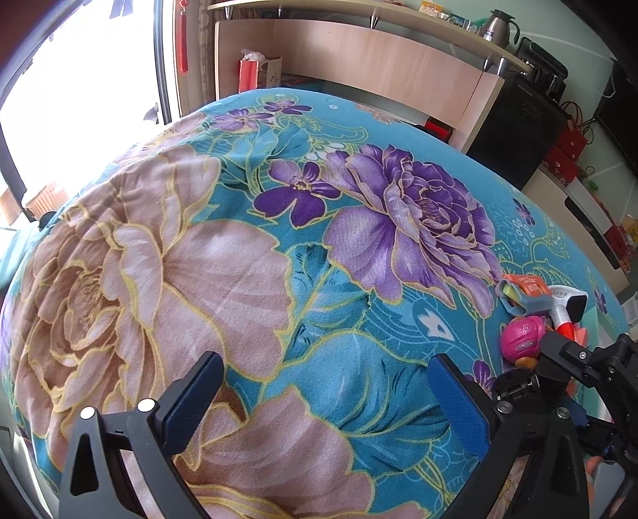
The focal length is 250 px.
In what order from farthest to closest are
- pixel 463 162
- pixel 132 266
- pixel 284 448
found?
pixel 463 162
pixel 132 266
pixel 284 448

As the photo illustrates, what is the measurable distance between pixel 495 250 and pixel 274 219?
0.687 feet

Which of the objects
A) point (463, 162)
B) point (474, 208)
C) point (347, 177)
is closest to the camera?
point (347, 177)

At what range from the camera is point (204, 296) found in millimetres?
129

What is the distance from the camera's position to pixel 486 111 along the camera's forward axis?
551 millimetres

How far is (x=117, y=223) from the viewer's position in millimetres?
136

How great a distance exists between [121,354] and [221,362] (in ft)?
0.226

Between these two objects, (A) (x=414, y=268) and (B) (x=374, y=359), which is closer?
(B) (x=374, y=359)

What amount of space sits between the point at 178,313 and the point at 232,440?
7.5cm

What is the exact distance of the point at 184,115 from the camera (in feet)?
3.116

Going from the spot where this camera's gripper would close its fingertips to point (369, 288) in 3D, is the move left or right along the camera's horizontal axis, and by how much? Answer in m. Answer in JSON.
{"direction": "right", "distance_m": 0.029}

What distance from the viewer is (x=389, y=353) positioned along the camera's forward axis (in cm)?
13.2

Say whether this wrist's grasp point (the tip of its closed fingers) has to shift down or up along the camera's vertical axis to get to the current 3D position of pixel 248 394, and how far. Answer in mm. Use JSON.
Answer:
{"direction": "down", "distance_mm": 21}

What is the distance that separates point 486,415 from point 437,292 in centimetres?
11.0

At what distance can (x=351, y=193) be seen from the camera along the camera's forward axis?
193mm

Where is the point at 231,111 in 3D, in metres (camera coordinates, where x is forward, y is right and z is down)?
(0.247, -0.121, -0.221)

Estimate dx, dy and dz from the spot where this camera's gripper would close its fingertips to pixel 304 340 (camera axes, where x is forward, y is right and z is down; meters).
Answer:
(-0.004, -0.010, -0.004)

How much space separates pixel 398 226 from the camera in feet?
0.608

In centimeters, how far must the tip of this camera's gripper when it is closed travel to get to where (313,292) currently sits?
3.2

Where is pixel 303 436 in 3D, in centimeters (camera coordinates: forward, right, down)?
(10.2, -1.0, 7.5)

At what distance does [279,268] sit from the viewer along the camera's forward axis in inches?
5.81

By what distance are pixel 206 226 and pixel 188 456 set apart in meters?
0.144

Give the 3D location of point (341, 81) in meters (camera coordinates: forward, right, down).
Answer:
(1.039, 0.100, -1.129)

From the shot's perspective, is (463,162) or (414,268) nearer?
(414,268)

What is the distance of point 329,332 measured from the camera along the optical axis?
13.3 cm

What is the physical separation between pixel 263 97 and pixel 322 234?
0.291 meters

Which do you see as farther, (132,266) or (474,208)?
(474,208)
